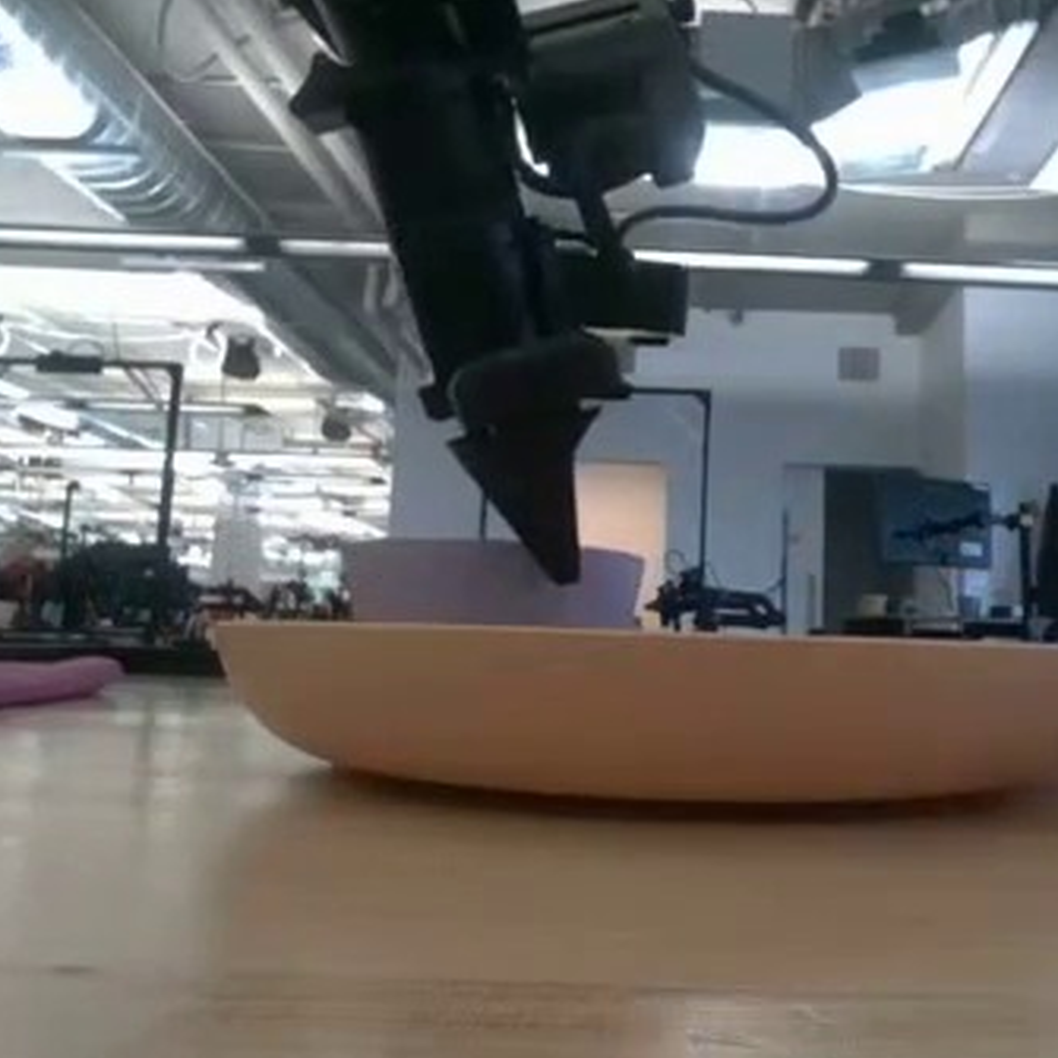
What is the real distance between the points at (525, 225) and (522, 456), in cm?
9.0
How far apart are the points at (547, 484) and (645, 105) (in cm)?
15.2
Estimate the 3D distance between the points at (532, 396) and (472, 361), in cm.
2.2
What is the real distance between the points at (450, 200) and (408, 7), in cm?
7.5
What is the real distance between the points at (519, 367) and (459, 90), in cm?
12.4
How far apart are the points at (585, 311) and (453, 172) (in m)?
0.071
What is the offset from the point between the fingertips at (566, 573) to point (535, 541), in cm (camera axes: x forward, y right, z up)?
-1.7, -1.1, 1.4
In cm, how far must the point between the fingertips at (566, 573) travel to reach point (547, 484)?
4.4
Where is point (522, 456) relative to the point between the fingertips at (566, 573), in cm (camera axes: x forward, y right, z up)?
-2.8, -1.5, 4.9
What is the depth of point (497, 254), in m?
0.395
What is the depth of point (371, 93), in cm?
38.2
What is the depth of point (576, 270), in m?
0.409
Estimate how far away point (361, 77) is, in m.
0.382
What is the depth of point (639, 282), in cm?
41.5
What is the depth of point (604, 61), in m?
0.387
